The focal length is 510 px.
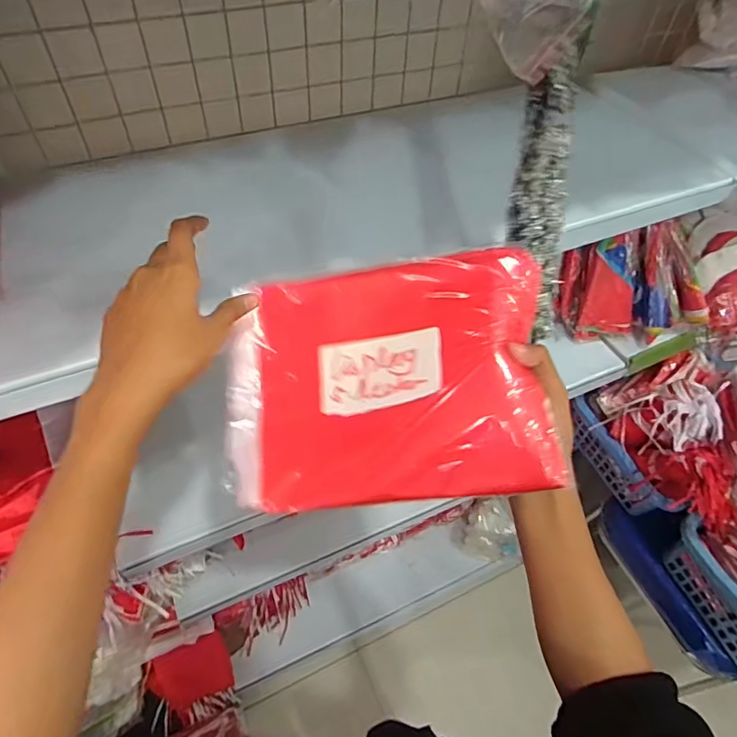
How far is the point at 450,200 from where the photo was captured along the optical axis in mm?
591

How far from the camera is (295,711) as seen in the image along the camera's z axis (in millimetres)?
1217

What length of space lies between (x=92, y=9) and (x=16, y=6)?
70 millimetres

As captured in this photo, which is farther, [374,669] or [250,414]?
[374,669]

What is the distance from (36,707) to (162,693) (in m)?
1.052

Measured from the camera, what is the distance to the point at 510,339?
0.354m

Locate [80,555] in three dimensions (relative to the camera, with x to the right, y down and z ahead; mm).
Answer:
(-149, 97, 262)

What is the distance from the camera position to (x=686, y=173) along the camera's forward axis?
653 millimetres

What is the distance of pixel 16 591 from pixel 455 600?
1253 millimetres

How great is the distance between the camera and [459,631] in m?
1.308

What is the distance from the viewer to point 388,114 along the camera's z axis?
0.751 metres

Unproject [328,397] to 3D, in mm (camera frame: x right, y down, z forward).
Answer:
(-32, 23, 403)

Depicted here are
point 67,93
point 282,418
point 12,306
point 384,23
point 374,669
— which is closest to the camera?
point 282,418

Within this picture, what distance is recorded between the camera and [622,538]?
3.512 feet

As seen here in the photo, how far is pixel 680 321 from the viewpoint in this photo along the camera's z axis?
91.6 cm

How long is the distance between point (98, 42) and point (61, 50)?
1.61 inches

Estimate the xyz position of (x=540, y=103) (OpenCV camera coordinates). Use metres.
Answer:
(0.144, -0.222, 0.425)

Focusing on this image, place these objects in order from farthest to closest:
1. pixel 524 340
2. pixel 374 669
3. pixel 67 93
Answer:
pixel 374 669, pixel 67 93, pixel 524 340

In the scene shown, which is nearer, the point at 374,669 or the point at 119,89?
the point at 119,89

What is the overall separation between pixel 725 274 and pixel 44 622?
1.068 metres

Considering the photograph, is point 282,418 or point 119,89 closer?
point 282,418

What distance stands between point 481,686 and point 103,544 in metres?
1.286

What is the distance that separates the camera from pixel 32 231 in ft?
1.705
